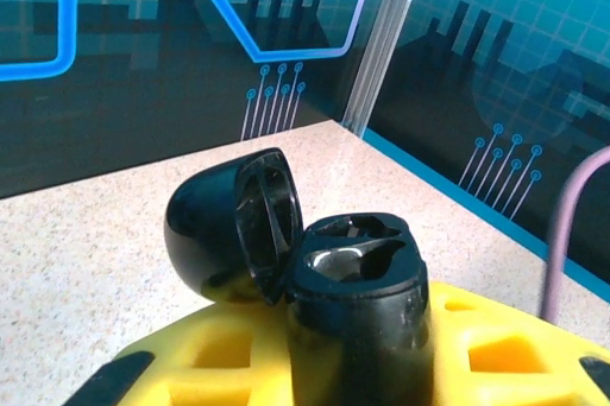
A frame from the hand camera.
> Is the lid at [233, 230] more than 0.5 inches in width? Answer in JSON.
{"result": true}
